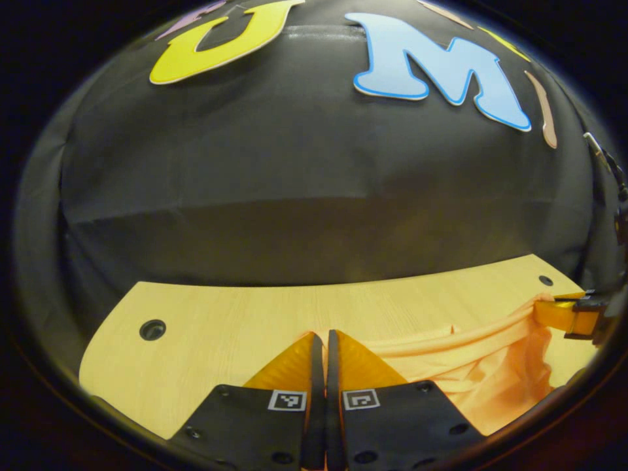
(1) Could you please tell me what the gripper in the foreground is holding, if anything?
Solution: Nothing that can be seen
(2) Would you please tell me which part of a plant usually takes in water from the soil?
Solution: The roots usually take in water from the soil.
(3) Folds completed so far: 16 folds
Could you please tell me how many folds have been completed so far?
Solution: So far, 16 folds have been completed.
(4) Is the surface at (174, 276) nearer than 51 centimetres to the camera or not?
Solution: Yes
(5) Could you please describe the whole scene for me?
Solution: A black and yellow gripper reaches over a pale wooden table, with a crumpled orange cloth on the right side. Behind the table hangs dark material decorated with colourful letters, including a yellow U and a light blue M. The view is rounded and dark at the edges, as through a fisheye lens.
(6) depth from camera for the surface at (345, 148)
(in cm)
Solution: 28.3
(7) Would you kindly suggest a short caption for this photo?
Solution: Gripper over a table with orange fabric
